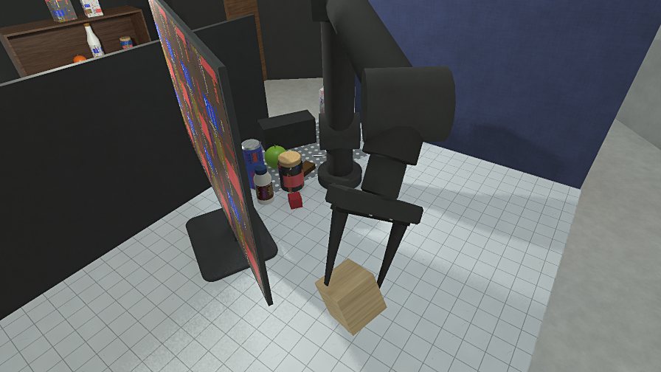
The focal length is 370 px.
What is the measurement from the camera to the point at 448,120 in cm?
43.3

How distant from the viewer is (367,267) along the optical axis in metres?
0.79

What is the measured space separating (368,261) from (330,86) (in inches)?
15.51

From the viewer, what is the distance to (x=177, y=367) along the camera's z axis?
623 millimetres

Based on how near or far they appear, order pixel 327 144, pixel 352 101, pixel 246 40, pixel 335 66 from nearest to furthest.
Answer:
pixel 335 66 → pixel 352 101 → pixel 327 144 → pixel 246 40

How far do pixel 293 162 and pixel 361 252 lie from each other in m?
0.29

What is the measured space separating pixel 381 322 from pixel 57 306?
0.64m

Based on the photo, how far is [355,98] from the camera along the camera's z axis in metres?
1.53

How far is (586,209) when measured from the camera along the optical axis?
2265 mm

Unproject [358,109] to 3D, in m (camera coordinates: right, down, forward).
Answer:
(0.117, -0.323, 1.549)

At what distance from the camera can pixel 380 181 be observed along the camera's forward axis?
0.45 m

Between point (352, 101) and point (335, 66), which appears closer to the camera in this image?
point (335, 66)

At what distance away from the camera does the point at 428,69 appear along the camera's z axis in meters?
0.45

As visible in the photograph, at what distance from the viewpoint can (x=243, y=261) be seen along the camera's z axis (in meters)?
0.79

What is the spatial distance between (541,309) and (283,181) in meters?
0.64

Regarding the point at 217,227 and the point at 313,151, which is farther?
the point at 313,151

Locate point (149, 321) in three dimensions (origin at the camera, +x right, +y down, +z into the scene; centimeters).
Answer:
(-34.4, 25.7, 69.4)
